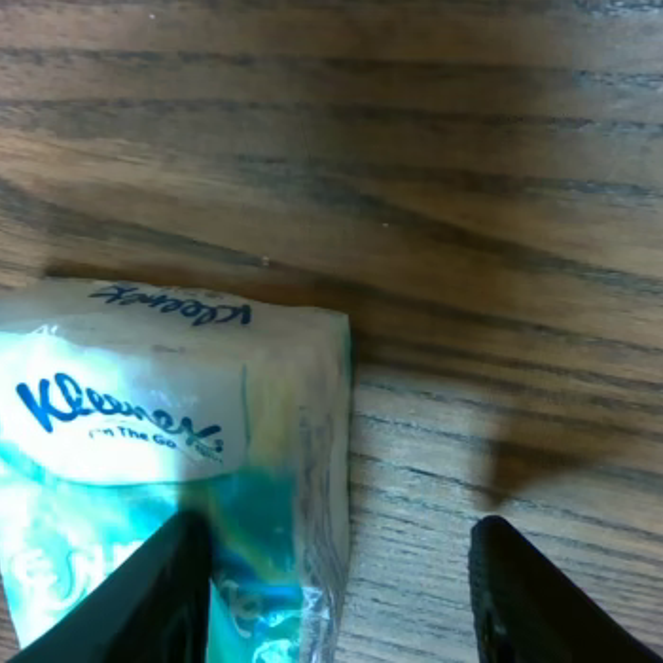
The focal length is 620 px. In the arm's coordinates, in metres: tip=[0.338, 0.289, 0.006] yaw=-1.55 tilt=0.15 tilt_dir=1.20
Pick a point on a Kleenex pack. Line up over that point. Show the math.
Kleenex pack: at (152, 398)
Going straight down, the gripper lands at: (353, 544)
Gap right in the image ≈ -0.024 m
Gap up in the image ≈ 0.030 m
Image right, in the arm's axes = (cos(yaw), sin(yaw)) = (cos(-1.55), sin(-1.55)) = (0.021, -1.000)
Image up, in the arm's axes = (-sin(yaw), cos(yaw)) = (1.000, 0.021)
Move = gap right × image right + gap up × image up = -0.024 × (0.021, -1.000) + 0.030 × (1.000, 0.021) = (0.029, 0.025) m
New position = tip + move = (0.338, 0.289) + (0.029, 0.025) = (0.367, 0.314) m
Distance to move = √(0.029² + 0.025²) = 0.038 m
Lined up to begin with (within 0.02 m)? 0.038 ≥ 0.02, so no
